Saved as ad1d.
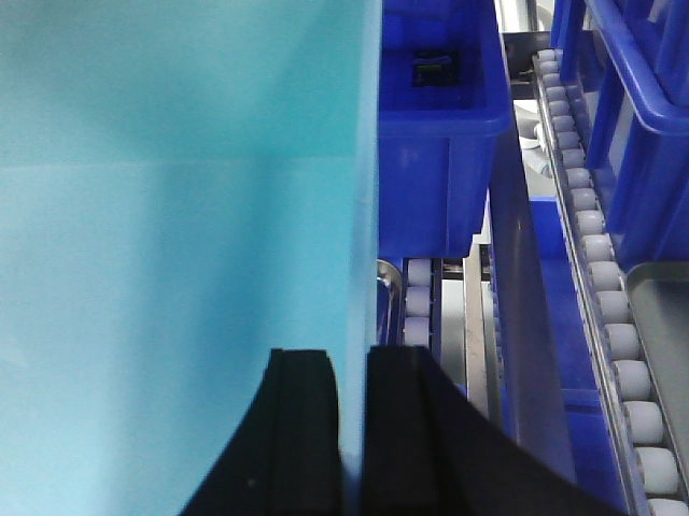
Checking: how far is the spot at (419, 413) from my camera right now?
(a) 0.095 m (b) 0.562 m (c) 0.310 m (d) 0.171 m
(a)
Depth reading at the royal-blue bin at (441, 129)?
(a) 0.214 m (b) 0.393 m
(b)
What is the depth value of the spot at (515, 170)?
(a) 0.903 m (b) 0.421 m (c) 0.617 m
(c)
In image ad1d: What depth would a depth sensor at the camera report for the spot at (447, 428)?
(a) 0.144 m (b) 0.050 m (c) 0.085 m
(c)
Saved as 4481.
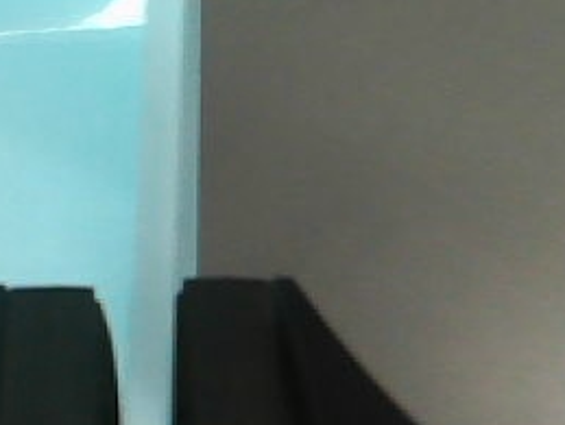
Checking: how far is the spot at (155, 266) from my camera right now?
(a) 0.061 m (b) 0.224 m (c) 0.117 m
(c)
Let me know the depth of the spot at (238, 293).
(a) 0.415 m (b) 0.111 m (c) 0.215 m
(b)
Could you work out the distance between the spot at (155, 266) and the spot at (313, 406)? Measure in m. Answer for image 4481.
0.030 m
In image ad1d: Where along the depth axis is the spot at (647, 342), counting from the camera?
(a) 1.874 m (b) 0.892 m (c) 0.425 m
(c)
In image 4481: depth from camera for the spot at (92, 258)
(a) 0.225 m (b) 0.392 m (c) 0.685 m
(a)
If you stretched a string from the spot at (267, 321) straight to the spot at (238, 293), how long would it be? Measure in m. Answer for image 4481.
0.005 m
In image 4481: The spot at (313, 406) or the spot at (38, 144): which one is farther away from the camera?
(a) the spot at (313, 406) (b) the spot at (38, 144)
(b)
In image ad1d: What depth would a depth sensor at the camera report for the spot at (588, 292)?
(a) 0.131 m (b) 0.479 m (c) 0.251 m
(b)
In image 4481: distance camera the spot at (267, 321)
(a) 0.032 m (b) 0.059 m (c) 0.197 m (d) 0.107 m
(d)
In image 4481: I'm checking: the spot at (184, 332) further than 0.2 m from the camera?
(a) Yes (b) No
(b)
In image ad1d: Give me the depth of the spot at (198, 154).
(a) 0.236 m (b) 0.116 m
(a)
